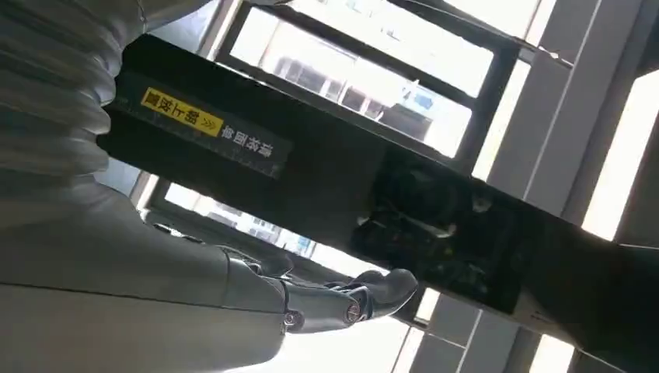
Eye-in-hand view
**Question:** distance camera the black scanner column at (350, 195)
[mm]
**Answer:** Approximately 430 mm.

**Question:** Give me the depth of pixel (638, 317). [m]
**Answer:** 0.422 m from the camera.

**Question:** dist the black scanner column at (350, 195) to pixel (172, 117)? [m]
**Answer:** Roughly 0.244 m in a straight line.

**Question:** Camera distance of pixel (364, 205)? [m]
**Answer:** The depth is 0.430 m.

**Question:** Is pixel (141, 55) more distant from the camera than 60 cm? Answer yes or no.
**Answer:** No

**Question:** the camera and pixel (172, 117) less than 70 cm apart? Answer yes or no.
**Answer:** Yes

